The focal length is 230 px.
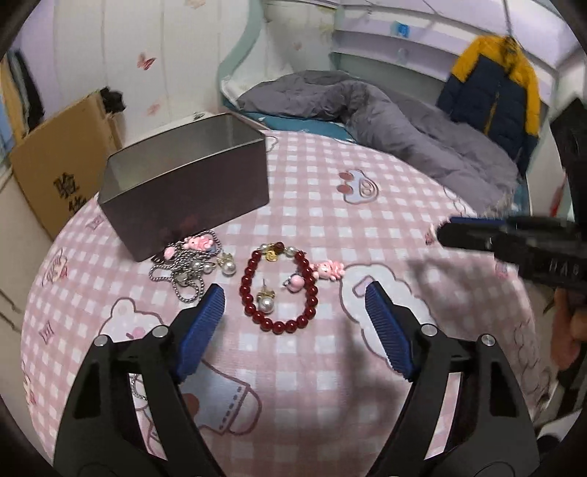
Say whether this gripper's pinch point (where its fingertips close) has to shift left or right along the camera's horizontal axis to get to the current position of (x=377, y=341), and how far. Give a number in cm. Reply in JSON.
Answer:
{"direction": "right", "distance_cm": 5.4}

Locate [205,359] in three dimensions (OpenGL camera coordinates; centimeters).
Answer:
(-5.6, -8.3, -11.6)

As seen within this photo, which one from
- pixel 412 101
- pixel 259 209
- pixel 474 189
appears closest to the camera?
pixel 259 209

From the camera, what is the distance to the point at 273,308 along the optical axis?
5.52 inches

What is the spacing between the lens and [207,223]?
0.610ft

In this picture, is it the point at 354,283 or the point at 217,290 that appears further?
the point at 354,283

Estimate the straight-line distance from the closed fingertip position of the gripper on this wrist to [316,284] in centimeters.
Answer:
3.3

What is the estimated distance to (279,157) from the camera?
0.275 m

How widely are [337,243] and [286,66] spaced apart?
6.294ft

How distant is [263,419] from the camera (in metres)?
0.093

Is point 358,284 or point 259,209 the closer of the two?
point 358,284

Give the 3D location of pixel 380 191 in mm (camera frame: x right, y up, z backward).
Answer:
(96, 40, -240)

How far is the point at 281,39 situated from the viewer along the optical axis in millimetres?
1340

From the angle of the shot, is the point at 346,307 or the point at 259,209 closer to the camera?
the point at 346,307

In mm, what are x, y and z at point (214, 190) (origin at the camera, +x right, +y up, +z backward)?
(-64, 28, -170)

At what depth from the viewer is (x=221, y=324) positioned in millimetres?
134

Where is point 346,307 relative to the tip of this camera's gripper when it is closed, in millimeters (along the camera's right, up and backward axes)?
(36, -21, -16)

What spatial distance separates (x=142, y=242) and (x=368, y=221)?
0.200 meters

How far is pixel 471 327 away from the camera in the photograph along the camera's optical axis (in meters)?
0.127

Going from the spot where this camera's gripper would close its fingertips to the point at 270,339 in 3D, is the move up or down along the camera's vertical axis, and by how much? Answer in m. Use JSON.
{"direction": "down", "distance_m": 0.036}

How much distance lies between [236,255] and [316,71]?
5.632 feet

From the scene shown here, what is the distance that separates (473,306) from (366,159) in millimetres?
224

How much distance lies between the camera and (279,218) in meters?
0.204

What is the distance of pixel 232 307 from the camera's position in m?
0.143

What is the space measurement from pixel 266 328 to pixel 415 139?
0.777 m

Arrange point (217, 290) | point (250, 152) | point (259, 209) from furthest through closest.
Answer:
point (259, 209), point (250, 152), point (217, 290)

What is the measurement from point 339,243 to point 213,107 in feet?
5.432
